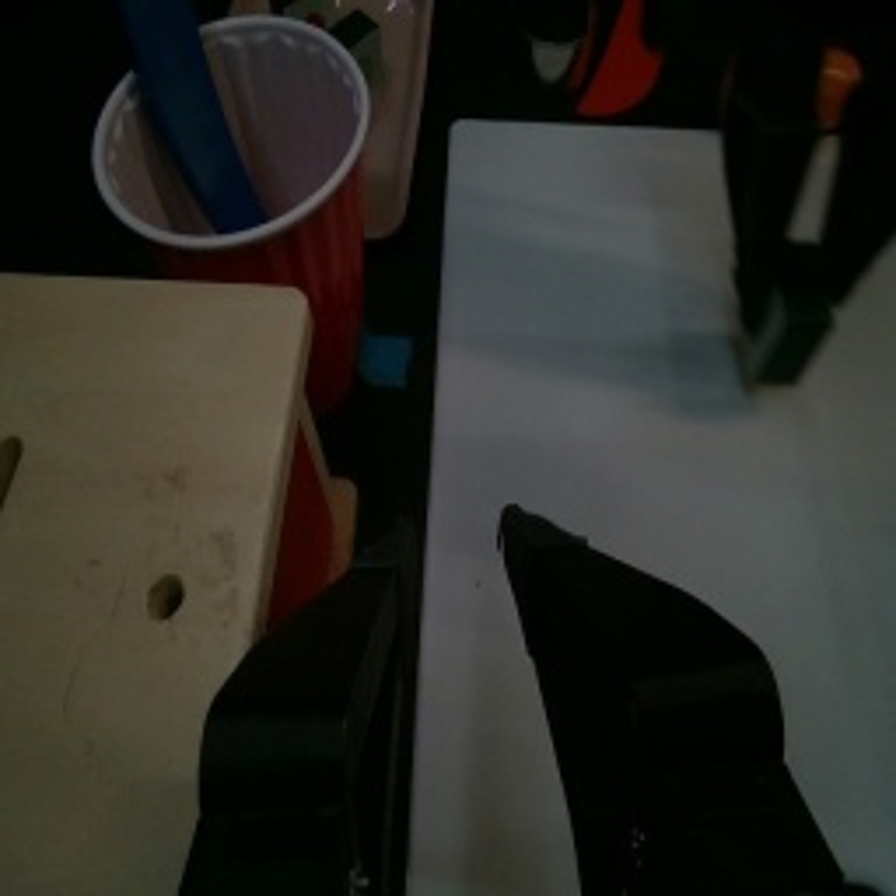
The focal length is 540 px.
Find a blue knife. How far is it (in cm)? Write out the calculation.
Position in the image: (187, 99)
Opposite edges: (150, 126), (220, 103)
Size in pixels = √((220 - 150)² + (126 - 103)²) = 74 px
Physical size ≈ 2.5 cm
Depth = focal length · physical size / size in pixels = 540 · 2.5 / 74 = 18.2 cm
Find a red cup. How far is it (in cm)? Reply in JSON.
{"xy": [250, 141], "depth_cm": 22.7}
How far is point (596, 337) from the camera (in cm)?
26.4
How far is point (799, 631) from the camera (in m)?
0.21
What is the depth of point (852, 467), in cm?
23.8
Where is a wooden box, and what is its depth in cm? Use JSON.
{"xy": [124, 456], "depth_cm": 13.5}
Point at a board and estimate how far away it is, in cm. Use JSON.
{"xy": [596, 351], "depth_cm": 26.2}
